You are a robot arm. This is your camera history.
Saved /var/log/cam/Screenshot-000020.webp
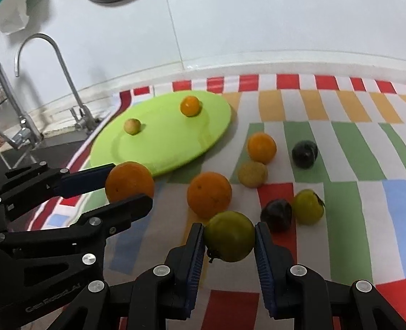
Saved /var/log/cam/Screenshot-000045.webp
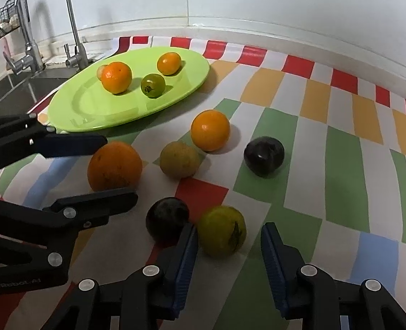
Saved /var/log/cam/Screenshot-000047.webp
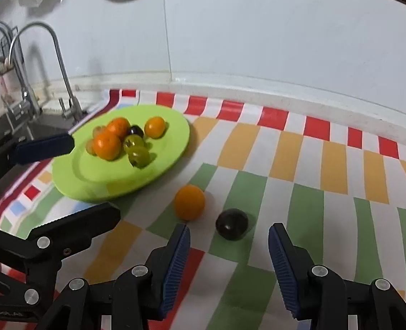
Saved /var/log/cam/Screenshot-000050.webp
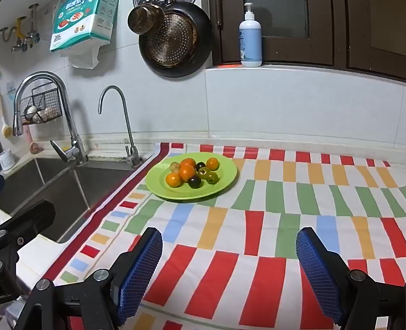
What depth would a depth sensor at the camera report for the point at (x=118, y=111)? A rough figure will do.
72 cm.

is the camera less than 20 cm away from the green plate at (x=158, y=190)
No.

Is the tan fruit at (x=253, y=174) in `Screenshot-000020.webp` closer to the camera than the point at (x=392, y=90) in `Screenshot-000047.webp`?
Yes.

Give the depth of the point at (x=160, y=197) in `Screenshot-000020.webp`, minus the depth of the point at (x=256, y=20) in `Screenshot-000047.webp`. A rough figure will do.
-4 cm.

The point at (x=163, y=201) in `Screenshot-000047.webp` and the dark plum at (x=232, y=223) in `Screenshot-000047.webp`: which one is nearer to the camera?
The dark plum at (x=232, y=223) in `Screenshot-000047.webp`.

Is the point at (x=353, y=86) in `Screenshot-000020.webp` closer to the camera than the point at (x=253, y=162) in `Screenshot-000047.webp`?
No.

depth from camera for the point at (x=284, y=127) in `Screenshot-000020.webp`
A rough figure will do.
28 cm.

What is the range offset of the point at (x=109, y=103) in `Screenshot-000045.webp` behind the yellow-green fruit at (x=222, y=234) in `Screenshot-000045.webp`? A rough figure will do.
14 cm.

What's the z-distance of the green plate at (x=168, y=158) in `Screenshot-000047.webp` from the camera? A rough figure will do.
27 cm.

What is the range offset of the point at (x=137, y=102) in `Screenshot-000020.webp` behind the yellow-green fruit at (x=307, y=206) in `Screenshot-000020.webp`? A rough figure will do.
30 cm.

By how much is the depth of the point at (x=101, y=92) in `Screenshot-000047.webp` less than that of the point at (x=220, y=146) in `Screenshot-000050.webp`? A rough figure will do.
17 cm.

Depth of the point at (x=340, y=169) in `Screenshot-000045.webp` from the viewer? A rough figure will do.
16 cm.

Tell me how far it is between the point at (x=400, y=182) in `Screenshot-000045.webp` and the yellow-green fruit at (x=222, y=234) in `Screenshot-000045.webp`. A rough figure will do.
18 cm.

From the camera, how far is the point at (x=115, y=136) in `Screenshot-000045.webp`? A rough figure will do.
20 cm.

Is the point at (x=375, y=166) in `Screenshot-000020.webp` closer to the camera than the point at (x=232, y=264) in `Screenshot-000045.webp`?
No.

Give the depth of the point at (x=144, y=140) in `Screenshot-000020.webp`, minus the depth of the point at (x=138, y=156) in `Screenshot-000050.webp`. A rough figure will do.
-35 cm.

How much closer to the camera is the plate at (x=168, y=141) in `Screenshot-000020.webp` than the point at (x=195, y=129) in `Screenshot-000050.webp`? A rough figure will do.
37 cm.

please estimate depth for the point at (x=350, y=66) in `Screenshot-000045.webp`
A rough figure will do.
26 cm.

